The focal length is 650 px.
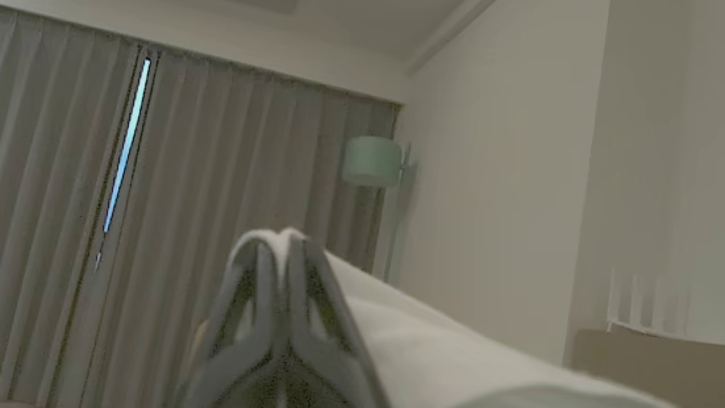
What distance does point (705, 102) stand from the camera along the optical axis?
192.2 centimetres

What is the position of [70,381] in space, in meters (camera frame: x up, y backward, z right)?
(-0.917, -3.140, -1.506)

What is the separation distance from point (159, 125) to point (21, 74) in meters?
0.79

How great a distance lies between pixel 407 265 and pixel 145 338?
1427 mm

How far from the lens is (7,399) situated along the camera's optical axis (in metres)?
3.04

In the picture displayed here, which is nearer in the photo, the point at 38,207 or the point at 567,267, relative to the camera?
the point at 567,267

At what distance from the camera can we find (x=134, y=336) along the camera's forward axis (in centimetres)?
327.6

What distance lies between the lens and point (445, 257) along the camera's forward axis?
9.008 ft

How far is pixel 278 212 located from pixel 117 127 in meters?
1.00

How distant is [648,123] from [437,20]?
162.2 centimetres

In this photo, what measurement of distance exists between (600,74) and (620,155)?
0.797 ft

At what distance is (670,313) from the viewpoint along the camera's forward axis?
5.884 feet

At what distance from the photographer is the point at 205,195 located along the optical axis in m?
3.48

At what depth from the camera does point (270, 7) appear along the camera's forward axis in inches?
138.57

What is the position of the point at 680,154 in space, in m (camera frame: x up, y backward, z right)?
(0.142, -1.972, 0.905)

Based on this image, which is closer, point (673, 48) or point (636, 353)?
point (636, 353)

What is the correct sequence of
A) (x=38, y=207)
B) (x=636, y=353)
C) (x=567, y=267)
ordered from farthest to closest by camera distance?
(x=38, y=207) → (x=567, y=267) → (x=636, y=353)

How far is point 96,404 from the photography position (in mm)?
3168

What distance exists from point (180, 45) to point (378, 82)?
1.16 metres

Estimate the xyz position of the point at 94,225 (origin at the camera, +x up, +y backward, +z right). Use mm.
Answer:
(-115, -3284, -1436)

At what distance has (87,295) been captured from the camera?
3226 millimetres

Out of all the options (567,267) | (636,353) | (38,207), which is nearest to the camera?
(636,353)

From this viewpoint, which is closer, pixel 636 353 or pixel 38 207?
pixel 636 353
